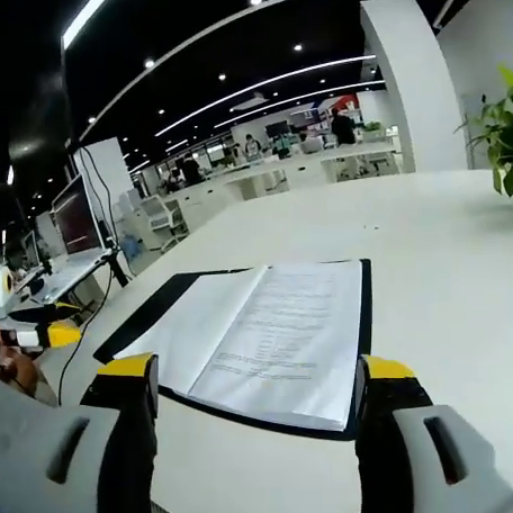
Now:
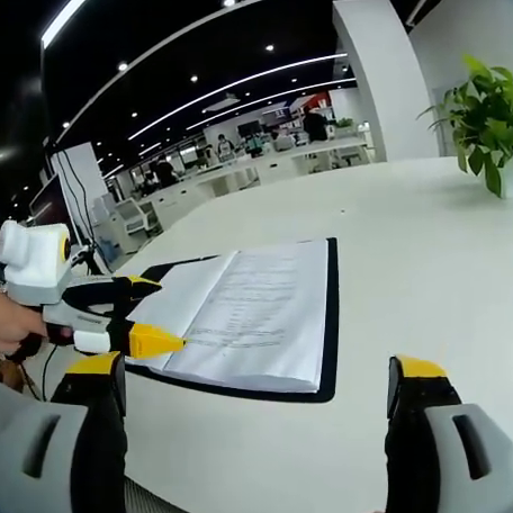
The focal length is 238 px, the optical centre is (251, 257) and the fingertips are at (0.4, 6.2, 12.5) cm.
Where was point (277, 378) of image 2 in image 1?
[306, 416]
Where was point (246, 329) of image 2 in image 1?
[276, 358]
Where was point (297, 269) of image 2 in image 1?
[330, 294]
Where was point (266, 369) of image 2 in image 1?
[295, 405]
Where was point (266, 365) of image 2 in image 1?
[295, 400]
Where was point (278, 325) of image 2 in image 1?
[309, 357]
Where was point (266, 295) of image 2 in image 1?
[296, 321]
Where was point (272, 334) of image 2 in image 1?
[303, 367]
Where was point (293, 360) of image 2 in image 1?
[323, 398]
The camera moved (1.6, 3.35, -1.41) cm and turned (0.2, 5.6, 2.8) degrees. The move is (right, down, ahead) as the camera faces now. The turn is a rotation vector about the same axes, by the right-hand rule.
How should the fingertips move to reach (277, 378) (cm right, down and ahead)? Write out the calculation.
Same point in image 1: (306, 416)
Lens distortion: too large to triangulate
Estimated depth ≈ 19.7 cm
Right of the camera ≈ 2.3 cm
Down from the camera ≈ 11.1 cm
From the fingertips = (right, down, depth) - fingertips = (2.3, 11.1, 19.7) - (0.4, 6.2, 12.5) = (1.9, 4.9, 7.2) cm
Between the fingers? no
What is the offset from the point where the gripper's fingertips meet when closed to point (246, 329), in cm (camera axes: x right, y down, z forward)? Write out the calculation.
Same point in image 1: (276, 358)
Lens distortion: too large to triangulate
Estimated depth ≈ 27.9 cm
Right of the camera ≈ -0.6 cm
Down from the camera ≈ 8.7 cm
From the fingertips = (right, down, depth) - fingertips = (-0.6, 8.7, 27.9) - (0.4, 6.2, 12.5) = (-1.0, 2.5, 15.4) cm
Between the fingers? no
